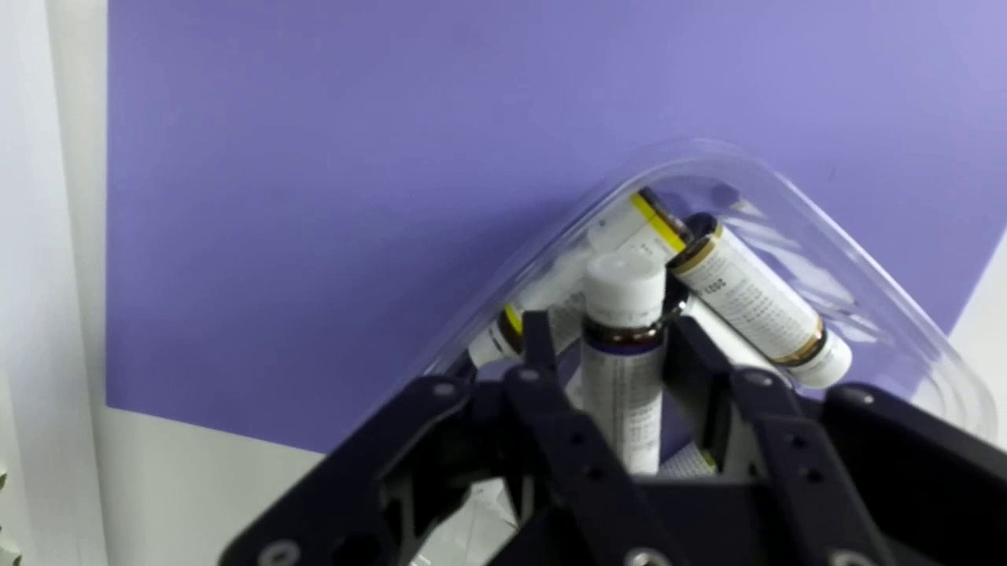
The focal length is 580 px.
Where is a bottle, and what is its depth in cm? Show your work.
Location: (624, 280)
Endpoints: (581, 360), (662, 363)
Apparent size = √((662 - 581)² + (363 - 360)²) = 81 px
True size ≈ 2.3 cm
Distance = focal length · true size / apparent size = 580 · 2.3 / 81 = 16.5 cm
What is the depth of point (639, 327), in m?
0.16
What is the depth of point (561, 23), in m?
0.19
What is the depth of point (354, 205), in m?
0.22
